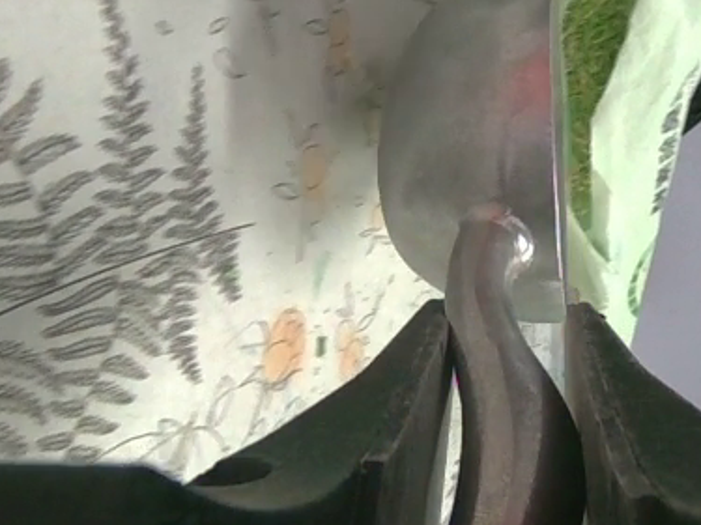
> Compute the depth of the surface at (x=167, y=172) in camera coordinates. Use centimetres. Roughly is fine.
I'd estimate 15 cm.
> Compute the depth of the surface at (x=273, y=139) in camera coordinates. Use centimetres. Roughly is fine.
I'd estimate 18 cm.
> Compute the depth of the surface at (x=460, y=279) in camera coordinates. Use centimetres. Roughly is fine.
I'd estimate 14 cm.
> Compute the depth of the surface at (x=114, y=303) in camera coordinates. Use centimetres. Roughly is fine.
I'd estimate 15 cm.
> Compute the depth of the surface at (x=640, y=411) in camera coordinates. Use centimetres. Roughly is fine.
I'd estimate 9 cm.
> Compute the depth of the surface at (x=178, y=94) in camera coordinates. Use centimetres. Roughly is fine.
I'd estimate 15 cm.
